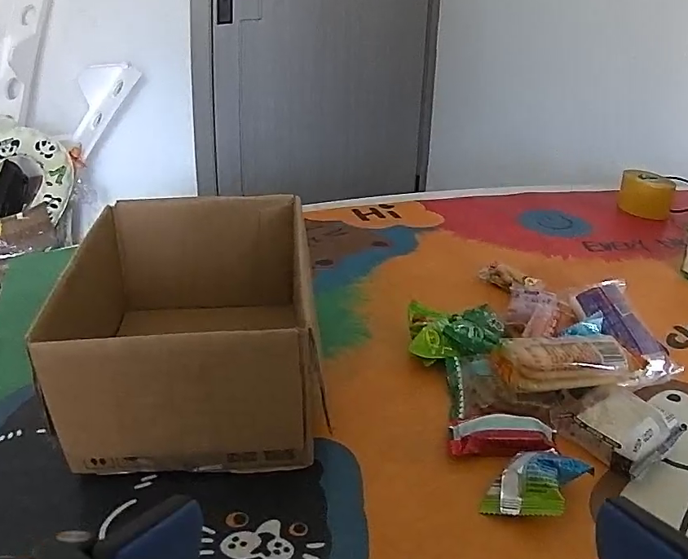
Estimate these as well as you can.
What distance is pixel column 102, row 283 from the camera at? 41.1 centimetres
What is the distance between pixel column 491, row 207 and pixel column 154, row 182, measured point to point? 151.9 centimetres
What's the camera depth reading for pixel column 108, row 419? 30.2 centimetres
